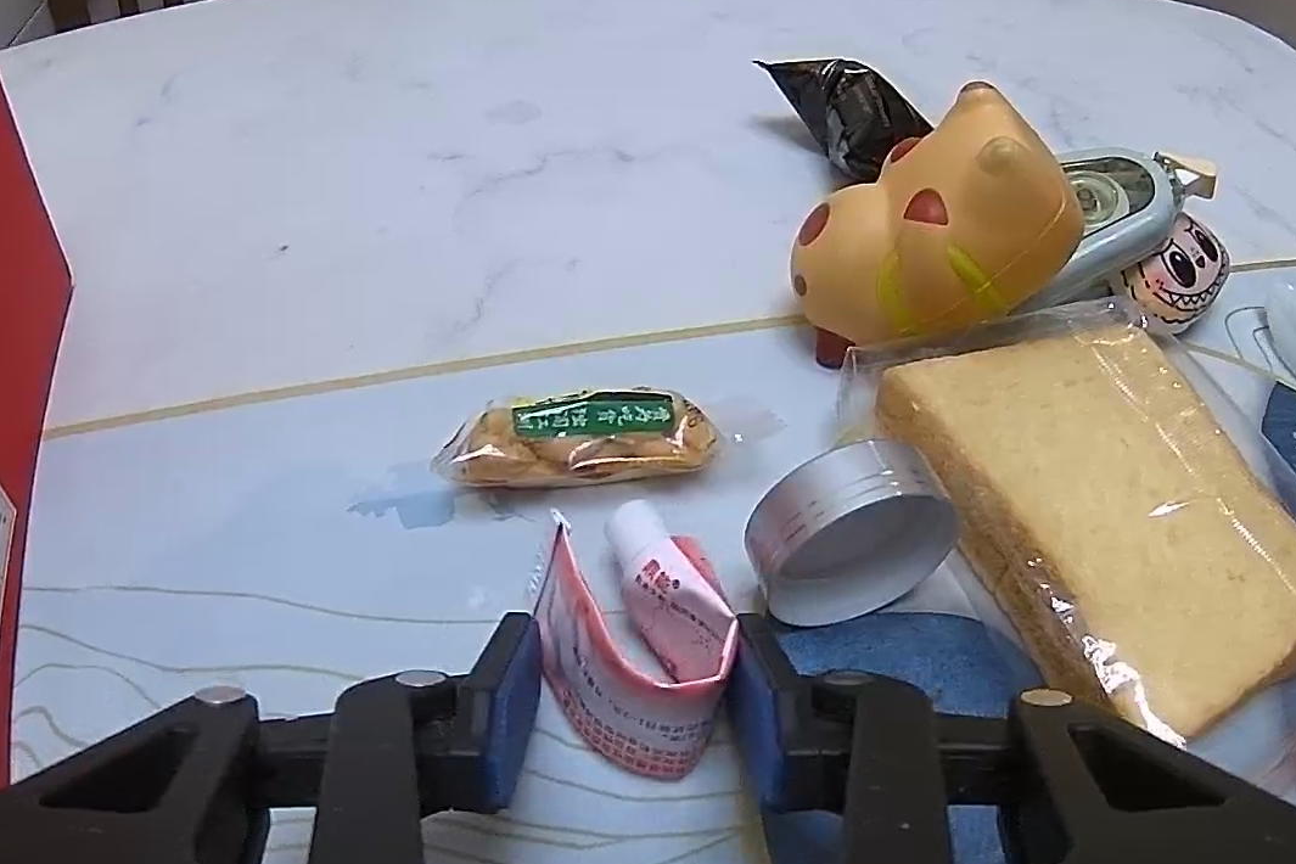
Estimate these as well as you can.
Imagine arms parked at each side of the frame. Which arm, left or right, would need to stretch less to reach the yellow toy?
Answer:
Right
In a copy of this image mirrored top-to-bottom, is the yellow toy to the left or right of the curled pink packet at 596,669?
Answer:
Right
